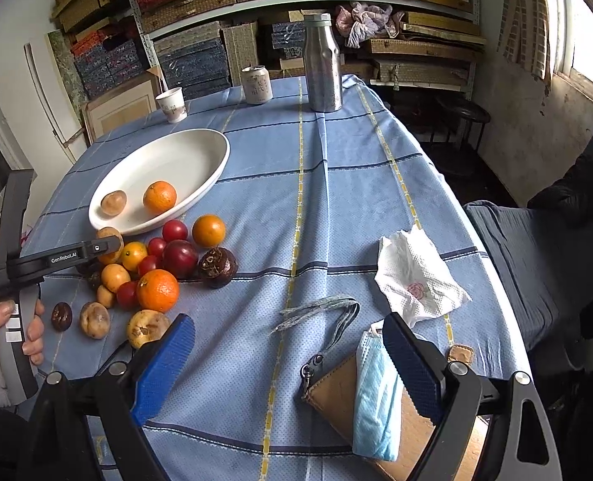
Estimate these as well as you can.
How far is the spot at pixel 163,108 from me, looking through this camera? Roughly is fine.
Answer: 21 inches or so.
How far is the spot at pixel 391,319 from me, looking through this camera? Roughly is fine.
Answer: 4 inches or so.
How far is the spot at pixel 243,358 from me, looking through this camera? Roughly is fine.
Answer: 8 inches or so.
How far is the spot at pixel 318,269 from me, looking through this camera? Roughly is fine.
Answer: 9 inches or so.
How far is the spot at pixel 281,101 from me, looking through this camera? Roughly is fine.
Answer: 21 inches or so.
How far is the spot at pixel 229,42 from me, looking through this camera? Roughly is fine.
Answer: 41 inches or so.
